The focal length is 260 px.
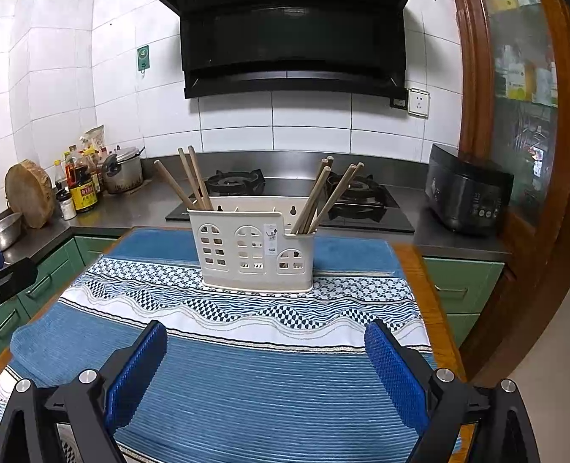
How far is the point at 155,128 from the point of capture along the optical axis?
1.083 metres

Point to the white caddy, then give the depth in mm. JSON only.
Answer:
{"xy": [254, 245], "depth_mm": 385}

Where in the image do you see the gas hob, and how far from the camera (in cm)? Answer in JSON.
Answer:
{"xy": [252, 188], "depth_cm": 86.9}

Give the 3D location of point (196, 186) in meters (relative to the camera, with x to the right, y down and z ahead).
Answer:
(-0.140, -0.073, 0.397)

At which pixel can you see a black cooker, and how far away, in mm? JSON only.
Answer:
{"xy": [468, 190], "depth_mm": 605}

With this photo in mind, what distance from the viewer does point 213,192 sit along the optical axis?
2.880 feet

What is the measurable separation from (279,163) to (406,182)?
1.847 feet

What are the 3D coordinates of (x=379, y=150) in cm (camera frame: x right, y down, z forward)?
(40.8, -35.0, 103.4)

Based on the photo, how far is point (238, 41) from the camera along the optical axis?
2.633 ft

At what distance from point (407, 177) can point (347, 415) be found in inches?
40.80

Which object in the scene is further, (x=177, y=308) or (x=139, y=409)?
(x=177, y=308)

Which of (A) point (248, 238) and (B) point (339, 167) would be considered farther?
(B) point (339, 167)

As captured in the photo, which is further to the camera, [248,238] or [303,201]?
[303,201]

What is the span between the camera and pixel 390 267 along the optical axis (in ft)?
1.597

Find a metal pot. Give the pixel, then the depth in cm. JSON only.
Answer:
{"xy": [123, 173], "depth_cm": 99.3}

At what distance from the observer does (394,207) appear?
0.829m

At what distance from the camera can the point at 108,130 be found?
1095 millimetres

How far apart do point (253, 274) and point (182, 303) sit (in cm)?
12.6

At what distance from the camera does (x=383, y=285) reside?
0.433m

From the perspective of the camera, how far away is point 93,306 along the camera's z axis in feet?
1.202

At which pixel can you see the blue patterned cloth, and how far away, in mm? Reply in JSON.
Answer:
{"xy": [265, 395], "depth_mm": 256}

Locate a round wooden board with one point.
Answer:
(28, 194)

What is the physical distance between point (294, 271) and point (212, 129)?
91.2 centimetres
